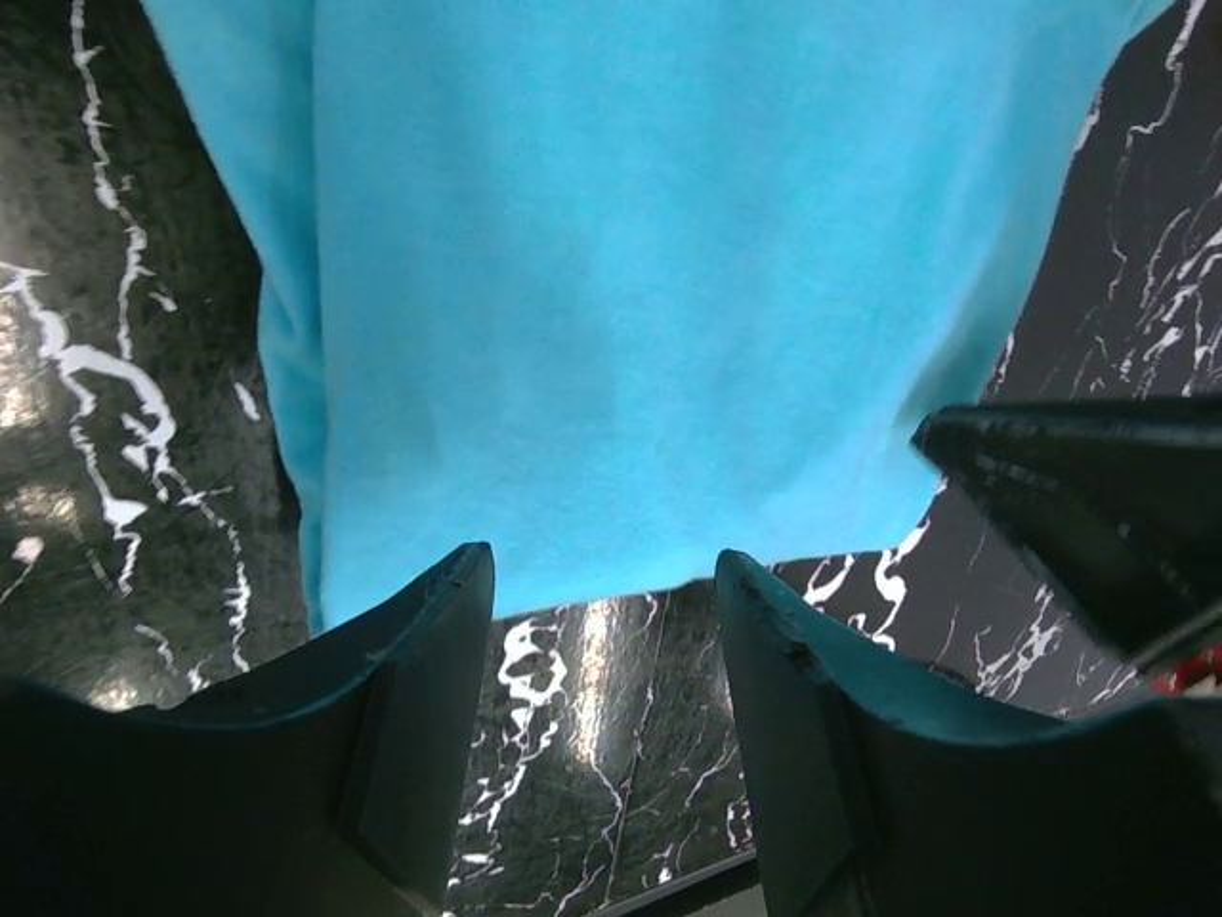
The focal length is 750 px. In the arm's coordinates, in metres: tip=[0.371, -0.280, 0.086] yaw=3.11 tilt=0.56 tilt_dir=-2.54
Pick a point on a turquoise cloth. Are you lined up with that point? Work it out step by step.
Turquoise cloth: at (631, 276)
Where the gripper would land: (524, 458)
Gap right in the picture ≈ 0.030 m
Gap up in the picture ≈ 0.042 m
Picture right, in the arm's axes = (cos(yaw), sin(yaw)) = (cos(3.11), sin(3.11)) = (-1.000, 0.032)
Picture up, in the arm's axes = (-sin(yaw), cos(yaw)) = (-0.032, -1.000)
Move = gap right × picture right + gap up × picture up = 0.030 × (-1.000, 0.032) + 0.042 × (-0.032, -1.000) = (-0.031, -0.041) m
New position = tip + move = (0.371, -0.280) + (-0.031, -0.041) = (0.340, -0.321) m
Length of the move = √((-0.031)² + (-0.041)²) = 0.051 m
Lined up (within 0.02 m)? 0.051 ≥ 0.02, so no
